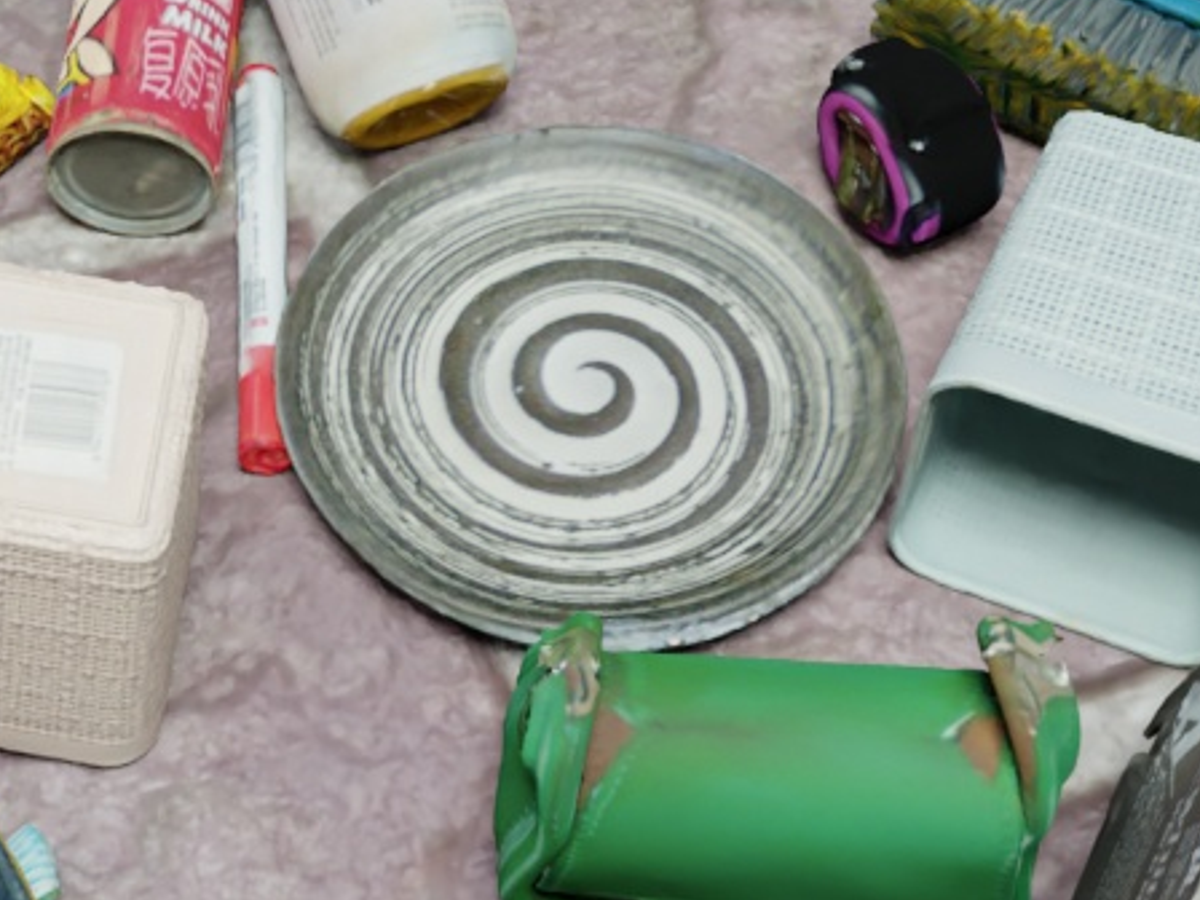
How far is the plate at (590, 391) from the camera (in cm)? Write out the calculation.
Opposite edges: (277, 387), (907, 387)
Actual size parallel to the image plane ≈ 18.0 cm
Size in pixels = 907 − 277 = 630 px
Focal length ≈ 2460 px
Depth = focal length × actual size / size in pixels = 2460 × 18.0 / 630 = 70.3 cm
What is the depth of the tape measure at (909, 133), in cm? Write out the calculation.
Opposite edges: (899, 38), (899, 254)
Actual size parallel to the image plane ≈ 6.3 cm
Size in pixels = 254 − 38 = 216 px
Depth = focal length × actual size / size in pixels = 2460 × 6.3 / 216 = 71.8 cm
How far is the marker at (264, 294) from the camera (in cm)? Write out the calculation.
Opposite edges: (259, 63), (262, 476)
Actual size parallel to the image plane ≈ 12.4 cm
Size in pixels = √((262 − 259)² + (476 − 63)²) = 413 px
Depth = focal length × actual size / size in pixels = 2460 × 12.4 / 413 = 73.9 cm
